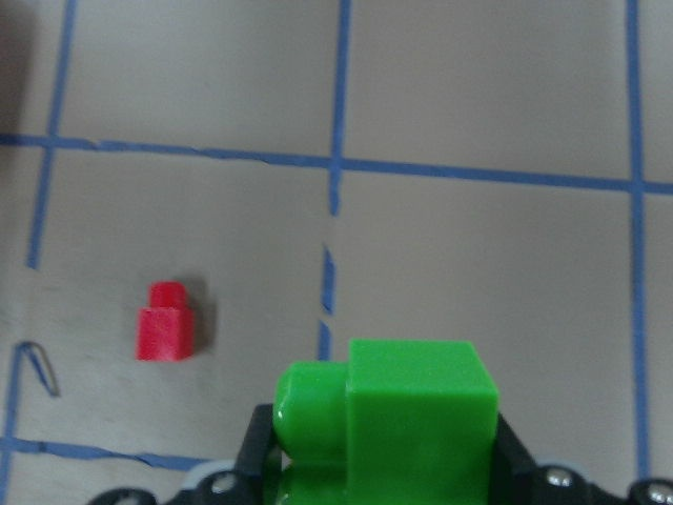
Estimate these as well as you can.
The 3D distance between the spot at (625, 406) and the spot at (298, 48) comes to 37.6 cm.
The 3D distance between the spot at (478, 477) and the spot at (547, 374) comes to 27.3 cm.
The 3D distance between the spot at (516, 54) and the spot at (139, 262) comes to 34.6 cm.
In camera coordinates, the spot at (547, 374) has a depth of 36.4 cm.
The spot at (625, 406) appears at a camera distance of 35.9 cm.
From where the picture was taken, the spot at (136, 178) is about 39.6 cm away.
